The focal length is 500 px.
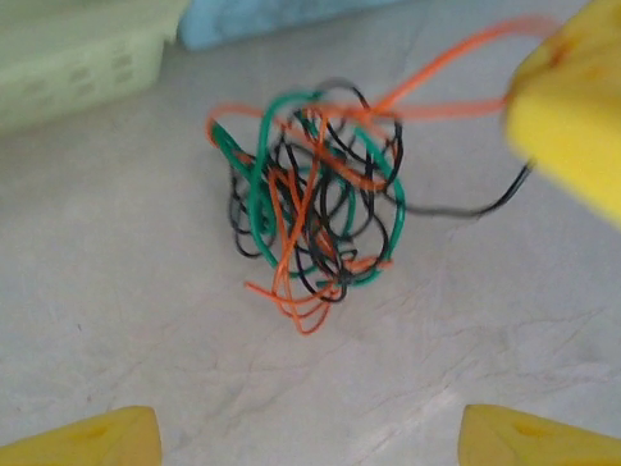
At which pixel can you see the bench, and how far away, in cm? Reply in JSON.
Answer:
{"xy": [69, 305], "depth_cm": 19.4}

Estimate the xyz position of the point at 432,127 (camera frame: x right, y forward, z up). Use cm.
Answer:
(6.0, 24.8, 5.2)

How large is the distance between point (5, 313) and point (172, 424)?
3.04 inches

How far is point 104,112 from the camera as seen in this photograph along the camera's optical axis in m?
0.204

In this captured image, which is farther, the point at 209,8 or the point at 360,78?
the point at 360,78

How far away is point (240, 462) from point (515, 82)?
179mm

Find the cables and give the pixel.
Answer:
[313, 202]

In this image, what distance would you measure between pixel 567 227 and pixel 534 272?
1.29 inches

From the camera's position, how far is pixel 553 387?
0.256 meters

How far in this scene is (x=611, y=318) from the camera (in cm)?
27.1

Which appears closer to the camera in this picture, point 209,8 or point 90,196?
point 209,8

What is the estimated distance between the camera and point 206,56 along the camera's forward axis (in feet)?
0.718

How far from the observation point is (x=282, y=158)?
208 mm

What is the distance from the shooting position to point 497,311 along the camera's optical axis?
0.821 ft

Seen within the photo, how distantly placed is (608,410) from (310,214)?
0.200m

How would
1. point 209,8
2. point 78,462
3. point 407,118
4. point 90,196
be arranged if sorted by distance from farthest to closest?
point 407,118
point 90,196
point 209,8
point 78,462

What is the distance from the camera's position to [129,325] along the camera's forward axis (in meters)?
0.200

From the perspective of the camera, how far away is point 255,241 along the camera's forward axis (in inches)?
7.93

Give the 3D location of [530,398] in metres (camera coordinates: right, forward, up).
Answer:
(0.111, 0.251, -0.084)
